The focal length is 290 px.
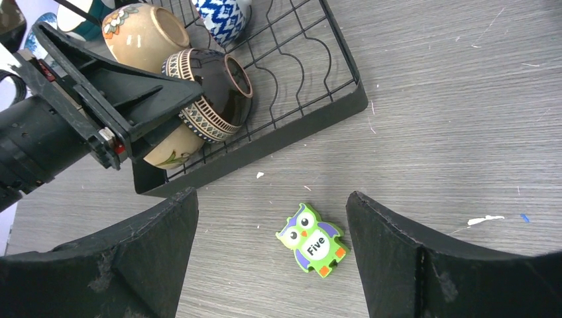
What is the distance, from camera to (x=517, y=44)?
26.3 centimetres

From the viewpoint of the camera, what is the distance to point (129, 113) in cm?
22.1

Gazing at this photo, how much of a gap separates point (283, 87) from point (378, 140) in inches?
5.10

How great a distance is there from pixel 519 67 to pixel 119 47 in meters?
0.43

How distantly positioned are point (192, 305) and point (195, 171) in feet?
0.60

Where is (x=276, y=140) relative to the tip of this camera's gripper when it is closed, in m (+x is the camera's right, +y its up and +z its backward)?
(0.001, 0.041, -0.153)

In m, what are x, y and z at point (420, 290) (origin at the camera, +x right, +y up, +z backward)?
(0.037, -0.034, -0.075)

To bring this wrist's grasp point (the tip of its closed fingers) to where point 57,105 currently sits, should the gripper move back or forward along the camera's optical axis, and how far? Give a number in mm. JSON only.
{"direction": "forward", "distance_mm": 48}

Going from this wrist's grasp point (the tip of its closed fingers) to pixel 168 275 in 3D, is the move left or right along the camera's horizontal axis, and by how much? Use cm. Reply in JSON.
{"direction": "left", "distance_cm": 3.9}

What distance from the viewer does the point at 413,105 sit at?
0.29 meters

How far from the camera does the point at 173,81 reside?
244 mm

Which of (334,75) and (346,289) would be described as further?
(334,75)

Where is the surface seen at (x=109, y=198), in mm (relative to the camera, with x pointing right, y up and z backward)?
(-282, -60, -476)

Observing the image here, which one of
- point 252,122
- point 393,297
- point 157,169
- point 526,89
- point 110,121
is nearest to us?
point 393,297

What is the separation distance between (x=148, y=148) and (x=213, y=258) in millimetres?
170

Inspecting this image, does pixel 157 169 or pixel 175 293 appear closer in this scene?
pixel 175 293

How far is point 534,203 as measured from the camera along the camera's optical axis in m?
0.24

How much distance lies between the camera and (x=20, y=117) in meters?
0.20

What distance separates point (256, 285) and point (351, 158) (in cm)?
18.2

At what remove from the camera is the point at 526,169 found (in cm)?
24.4

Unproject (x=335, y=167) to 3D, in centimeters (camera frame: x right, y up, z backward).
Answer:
(6.4, -0.5, -31.8)

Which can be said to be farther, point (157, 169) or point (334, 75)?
point (157, 169)

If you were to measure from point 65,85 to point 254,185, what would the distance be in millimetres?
213

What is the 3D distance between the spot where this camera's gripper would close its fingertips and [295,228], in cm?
16.6

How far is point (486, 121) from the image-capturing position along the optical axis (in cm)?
26.3

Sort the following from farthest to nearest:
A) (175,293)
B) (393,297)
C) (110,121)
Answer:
(110,121), (175,293), (393,297)

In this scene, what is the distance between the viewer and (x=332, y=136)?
32.5cm
